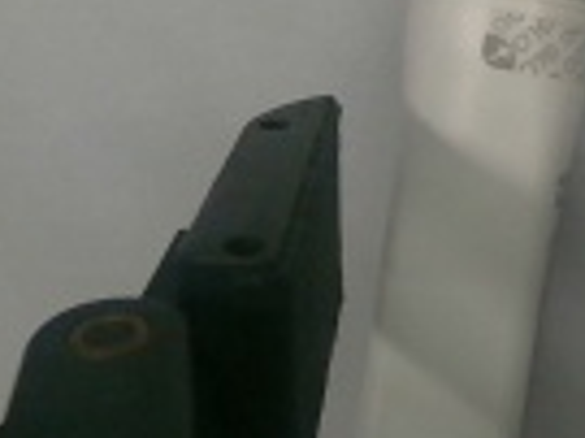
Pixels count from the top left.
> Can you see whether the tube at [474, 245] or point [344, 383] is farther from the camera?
point [344, 383]
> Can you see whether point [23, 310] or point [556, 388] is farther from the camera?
point [23, 310]
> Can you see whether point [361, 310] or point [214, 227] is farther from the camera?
point [361, 310]
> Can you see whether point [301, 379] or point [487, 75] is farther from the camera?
point [487, 75]
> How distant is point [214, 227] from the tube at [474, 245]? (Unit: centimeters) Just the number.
4.3
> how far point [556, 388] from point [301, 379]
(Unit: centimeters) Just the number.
6.6
